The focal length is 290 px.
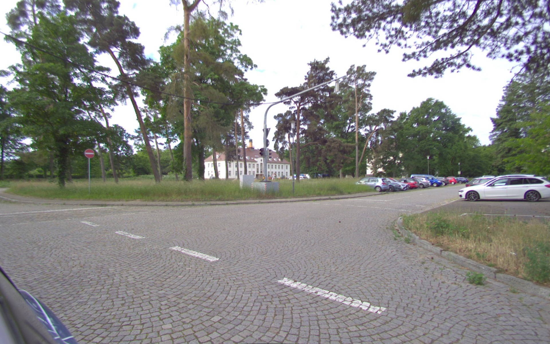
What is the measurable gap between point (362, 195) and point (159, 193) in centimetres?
1671

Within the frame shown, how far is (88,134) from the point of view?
76.9 feet

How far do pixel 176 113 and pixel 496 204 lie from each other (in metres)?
19.9

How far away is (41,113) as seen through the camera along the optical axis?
20.7m

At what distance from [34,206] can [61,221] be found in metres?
9.58

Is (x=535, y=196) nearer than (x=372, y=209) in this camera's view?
No

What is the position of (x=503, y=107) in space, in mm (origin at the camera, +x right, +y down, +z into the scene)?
(57246, -15279, 70370)

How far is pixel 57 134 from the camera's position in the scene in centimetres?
2128

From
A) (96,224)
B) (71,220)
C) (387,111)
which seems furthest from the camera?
(387,111)

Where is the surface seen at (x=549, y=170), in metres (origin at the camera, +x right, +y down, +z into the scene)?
(21.49, 0.00, 22.02)

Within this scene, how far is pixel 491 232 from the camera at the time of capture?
20.9 ft

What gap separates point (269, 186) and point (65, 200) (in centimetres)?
1371

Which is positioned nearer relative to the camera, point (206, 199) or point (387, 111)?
point (206, 199)

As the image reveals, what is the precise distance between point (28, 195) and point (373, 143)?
73.4m

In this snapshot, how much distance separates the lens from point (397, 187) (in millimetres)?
30326

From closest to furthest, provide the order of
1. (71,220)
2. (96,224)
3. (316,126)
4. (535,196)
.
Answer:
(96,224) < (71,220) < (535,196) < (316,126)

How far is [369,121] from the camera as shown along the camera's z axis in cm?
7531

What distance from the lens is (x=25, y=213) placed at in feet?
42.3

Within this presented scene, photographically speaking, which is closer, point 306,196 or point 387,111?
point 306,196

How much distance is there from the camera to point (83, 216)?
11.8 m

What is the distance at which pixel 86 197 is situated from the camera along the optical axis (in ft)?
62.1

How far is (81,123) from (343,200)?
19.8 meters

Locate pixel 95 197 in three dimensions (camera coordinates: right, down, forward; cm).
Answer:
(-1159, 168, 1889)
